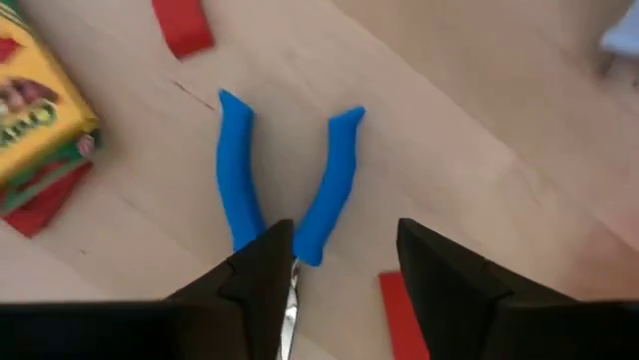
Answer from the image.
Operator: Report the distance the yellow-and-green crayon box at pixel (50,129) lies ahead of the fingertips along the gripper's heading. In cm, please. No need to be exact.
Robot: 5 centimetres
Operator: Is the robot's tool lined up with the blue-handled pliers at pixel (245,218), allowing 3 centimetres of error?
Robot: no
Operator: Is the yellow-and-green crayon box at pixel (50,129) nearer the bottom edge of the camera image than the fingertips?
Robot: no
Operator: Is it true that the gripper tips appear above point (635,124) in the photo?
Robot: no
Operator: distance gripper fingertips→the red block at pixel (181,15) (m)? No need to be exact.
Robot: 0.12 metres
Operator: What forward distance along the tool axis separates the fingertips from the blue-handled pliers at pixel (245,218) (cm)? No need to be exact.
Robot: 3 centimetres
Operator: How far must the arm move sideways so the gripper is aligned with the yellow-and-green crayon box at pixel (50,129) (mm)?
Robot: left by 130 millimetres
